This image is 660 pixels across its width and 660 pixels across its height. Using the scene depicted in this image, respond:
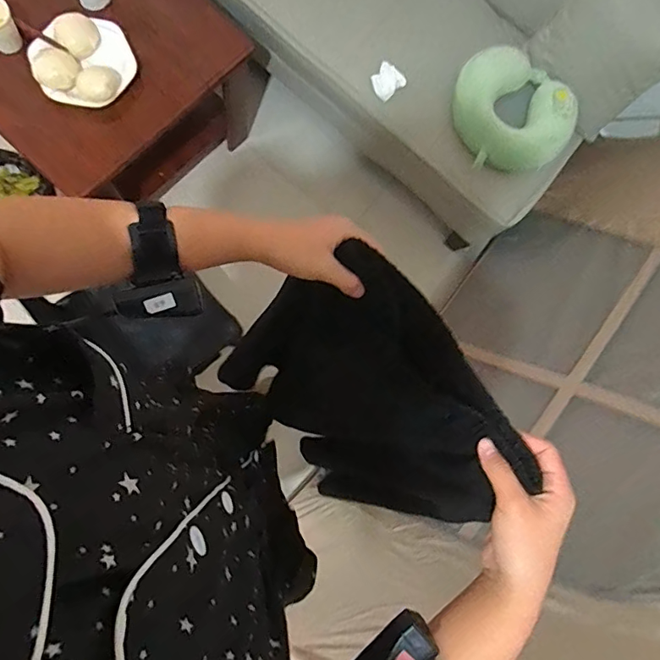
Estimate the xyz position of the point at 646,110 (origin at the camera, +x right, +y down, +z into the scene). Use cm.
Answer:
(83.7, -58.2, 128.9)

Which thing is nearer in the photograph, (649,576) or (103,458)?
(103,458)

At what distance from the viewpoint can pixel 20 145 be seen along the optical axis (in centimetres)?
99.3

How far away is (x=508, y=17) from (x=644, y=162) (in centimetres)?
50.9

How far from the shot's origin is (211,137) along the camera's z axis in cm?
135.3

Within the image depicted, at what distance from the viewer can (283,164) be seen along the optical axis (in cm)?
149.1

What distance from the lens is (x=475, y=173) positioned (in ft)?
3.850

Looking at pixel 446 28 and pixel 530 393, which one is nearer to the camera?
pixel 530 393

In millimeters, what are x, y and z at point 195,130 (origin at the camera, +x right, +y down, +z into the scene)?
(-362, -538, 1314)

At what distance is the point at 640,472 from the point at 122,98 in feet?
4.029

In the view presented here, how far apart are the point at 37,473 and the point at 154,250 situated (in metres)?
0.241

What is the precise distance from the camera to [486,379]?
1.104 metres

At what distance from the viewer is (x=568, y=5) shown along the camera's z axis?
1.088 meters

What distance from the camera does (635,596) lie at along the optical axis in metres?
0.749

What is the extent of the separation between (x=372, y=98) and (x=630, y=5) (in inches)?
24.51

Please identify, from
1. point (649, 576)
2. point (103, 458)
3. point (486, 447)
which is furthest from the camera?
point (649, 576)

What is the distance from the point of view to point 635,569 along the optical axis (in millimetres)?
771

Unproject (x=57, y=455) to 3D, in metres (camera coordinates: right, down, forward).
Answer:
(-0.122, 0.056, 0.218)

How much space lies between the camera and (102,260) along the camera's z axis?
39.3 centimetres

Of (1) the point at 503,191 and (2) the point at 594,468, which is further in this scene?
(1) the point at 503,191

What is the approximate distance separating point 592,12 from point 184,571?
1.344 metres

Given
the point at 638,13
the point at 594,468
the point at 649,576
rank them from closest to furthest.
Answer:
the point at 649,576 → the point at 594,468 → the point at 638,13

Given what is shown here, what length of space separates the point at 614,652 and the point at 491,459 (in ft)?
1.836
